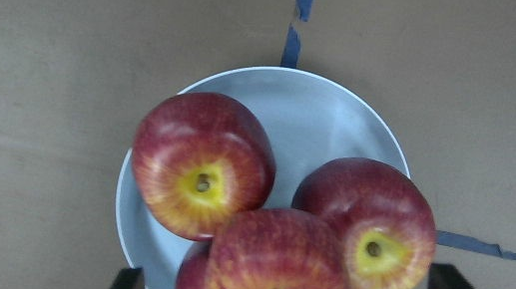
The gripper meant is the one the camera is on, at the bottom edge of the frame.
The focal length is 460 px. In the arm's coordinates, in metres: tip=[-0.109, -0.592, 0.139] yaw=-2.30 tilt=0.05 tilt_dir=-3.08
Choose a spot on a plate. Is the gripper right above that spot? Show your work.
Plate: pixel (314, 122)
Spot straight below the gripper: (276, 242)
Gap right in the image ≈ 0.033 m
Gap up in the image ≈ 0.032 m
Image right, in the arm's axes = (cos(yaw), sin(yaw)) = (cos(-2.30), sin(-2.30)) = (-0.666, -0.746)
Image up, in the arm's axes = (-sin(yaw), cos(yaw)) = (0.746, -0.666)
Move = gap right * image right + gap up * image up = 0.033 * (-0.666, -0.746) + 0.032 * (0.746, -0.666) = (0.002, -0.046) m
New position = tip + move = (-0.109, -0.592) + (0.002, -0.046) = (-0.107, -0.638) m
Length of the move = sqrt(0.002^2 + (-0.046)^2) = 0.046 m
Lined up (within 0.02 m)? 0.046 >= 0.02, so no
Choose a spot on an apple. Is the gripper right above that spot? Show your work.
Apple: pixel (377, 211)
Spot straight below the gripper: (276, 242)
Gap right in the image ≈ 0.055 m
Gap up in the image ≈ -0.005 m, ignoring height (the point only appears above the landing spot because of the viewpoint)
Image right, in the arm's axes = (cos(yaw), sin(yaw)) = (cos(-2.30), sin(-2.30)) = (-0.666, -0.746)
Image up, in the arm's axes = (-sin(yaw), cos(yaw)) = (0.746, -0.666)
Move = gap right * image right + gap up * image up = 0.055 * (-0.666, -0.746) + (-0.005) * (0.746, -0.666) = (-0.040, -0.038) m
New position = tip + move = (-0.109, -0.592) + (-0.040, -0.038) = (-0.149, -0.630) m
Length of the move = sqrt((-0.040)^2 + (-0.038)^2) = 0.055 m
Lined up (within 0.02 m)? 0.055 >= 0.02, so no
